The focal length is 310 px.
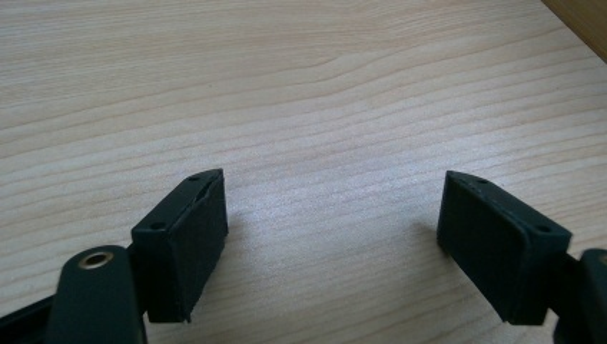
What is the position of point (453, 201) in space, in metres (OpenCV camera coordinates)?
(0.041, 0.008, 0.084)

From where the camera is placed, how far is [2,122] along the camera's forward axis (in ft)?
0.425

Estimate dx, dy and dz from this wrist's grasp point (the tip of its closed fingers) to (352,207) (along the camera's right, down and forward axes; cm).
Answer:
(0.8, 0.5, -0.1)

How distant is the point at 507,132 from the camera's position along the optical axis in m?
0.129

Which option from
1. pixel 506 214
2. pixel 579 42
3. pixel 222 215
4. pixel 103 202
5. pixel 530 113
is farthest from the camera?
pixel 579 42

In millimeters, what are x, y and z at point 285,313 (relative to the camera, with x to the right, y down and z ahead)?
(-6, 43, 96)

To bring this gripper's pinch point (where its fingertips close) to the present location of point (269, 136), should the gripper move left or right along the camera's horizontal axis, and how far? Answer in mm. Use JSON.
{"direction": "left", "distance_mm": 23}

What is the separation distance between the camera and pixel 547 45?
155 millimetres

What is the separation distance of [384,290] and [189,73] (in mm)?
123

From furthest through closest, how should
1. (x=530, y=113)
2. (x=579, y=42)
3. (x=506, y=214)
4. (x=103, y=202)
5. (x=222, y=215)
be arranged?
1. (x=579, y=42)
2. (x=530, y=113)
3. (x=103, y=202)
4. (x=222, y=215)
5. (x=506, y=214)

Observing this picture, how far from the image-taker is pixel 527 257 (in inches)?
2.32

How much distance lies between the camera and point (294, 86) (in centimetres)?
14.0

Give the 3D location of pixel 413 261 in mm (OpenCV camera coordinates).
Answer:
(36, 30, 103)

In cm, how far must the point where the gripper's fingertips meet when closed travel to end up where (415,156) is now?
3.9

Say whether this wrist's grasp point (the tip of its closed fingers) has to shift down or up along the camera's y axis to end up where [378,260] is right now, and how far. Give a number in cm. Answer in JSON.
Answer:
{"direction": "down", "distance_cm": 2.2}

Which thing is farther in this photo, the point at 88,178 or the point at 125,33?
the point at 125,33

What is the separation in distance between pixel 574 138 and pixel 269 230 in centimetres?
12.9

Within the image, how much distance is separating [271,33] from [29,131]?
4.51 inches

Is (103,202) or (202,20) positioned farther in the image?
(202,20)

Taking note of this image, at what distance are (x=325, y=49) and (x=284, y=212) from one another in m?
0.086

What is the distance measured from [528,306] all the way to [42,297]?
0.133 m

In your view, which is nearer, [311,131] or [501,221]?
[501,221]

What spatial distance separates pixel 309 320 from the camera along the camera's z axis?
0.095m

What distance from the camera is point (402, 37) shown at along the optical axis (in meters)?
0.156

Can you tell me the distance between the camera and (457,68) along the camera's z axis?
147 millimetres

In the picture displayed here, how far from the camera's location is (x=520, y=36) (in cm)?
15.8
